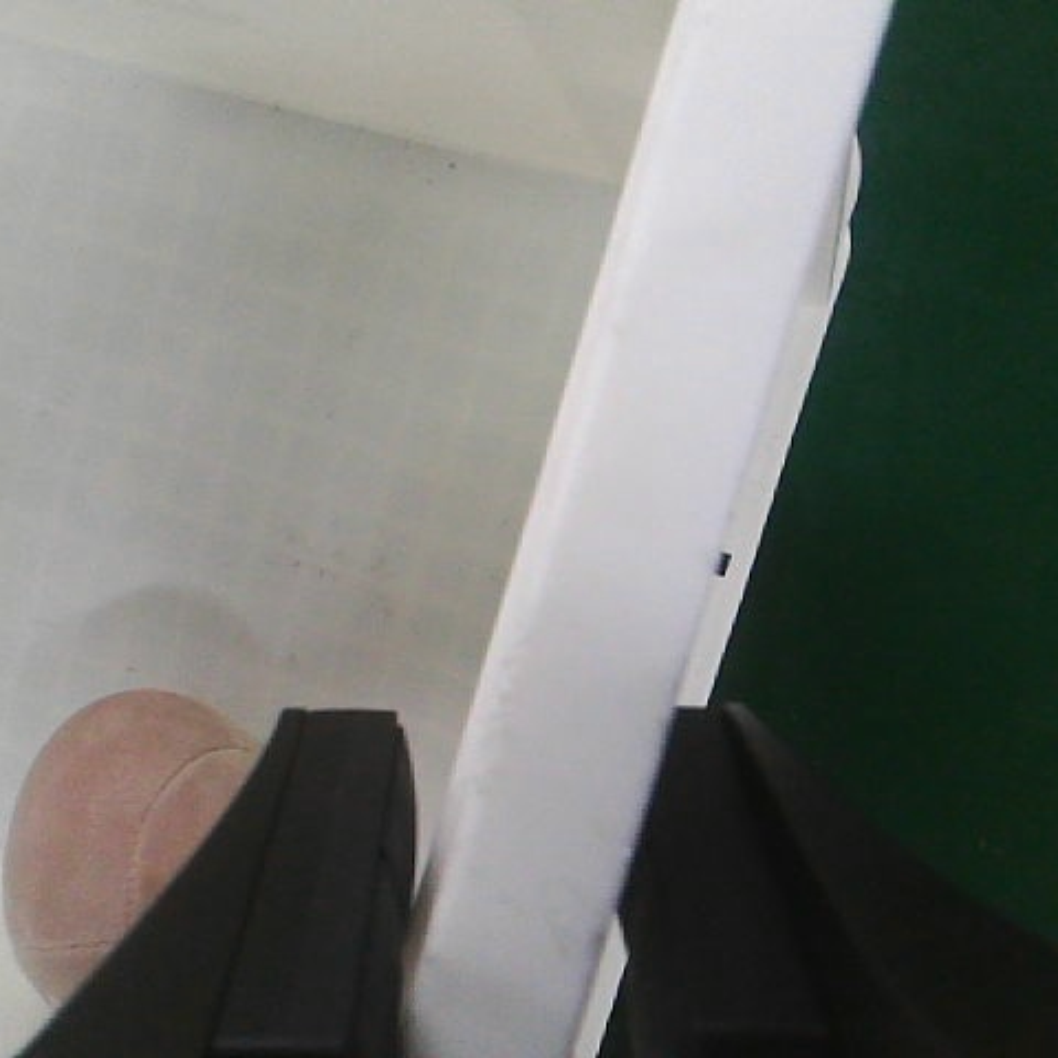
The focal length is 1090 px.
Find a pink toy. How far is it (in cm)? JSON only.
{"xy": [113, 838], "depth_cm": 25.1}
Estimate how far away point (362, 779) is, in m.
0.10
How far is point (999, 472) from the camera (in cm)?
29.4
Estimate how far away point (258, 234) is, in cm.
34.0
